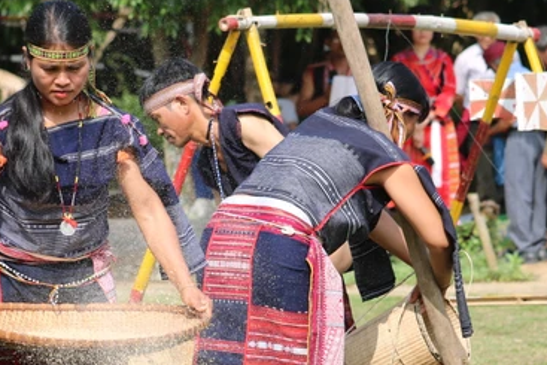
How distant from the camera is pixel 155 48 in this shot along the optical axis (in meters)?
26.8

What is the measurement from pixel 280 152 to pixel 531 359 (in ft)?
24.6

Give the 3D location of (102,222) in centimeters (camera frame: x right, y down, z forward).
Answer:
(-49, 12, 975)

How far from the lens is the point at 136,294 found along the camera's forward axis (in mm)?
13229

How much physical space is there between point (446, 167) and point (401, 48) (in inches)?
189

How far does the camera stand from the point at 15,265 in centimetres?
959

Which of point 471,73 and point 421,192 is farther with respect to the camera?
point 471,73

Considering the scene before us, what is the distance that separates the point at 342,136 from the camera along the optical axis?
411 inches

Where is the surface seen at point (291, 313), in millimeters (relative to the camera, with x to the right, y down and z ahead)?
(55, 400, 10329)

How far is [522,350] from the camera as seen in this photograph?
60.8 ft

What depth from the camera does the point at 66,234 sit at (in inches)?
377

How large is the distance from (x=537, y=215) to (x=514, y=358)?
8968 millimetres

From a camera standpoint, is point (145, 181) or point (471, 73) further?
point (471, 73)

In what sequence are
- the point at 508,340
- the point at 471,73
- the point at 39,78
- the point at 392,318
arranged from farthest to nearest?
the point at 471,73 → the point at 508,340 → the point at 392,318 → the point at 39,78

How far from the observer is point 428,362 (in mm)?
11174

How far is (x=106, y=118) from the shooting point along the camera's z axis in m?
9.58

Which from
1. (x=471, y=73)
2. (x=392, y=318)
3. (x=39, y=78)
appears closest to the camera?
(x=39, y=78)

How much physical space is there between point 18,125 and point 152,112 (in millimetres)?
2148

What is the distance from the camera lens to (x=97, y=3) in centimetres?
2510

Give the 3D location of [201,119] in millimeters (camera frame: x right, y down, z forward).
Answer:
(-242, -212, 11446)

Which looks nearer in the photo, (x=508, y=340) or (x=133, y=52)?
(x=508, y=340)

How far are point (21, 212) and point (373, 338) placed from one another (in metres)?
2.14

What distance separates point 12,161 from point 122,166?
0.42m
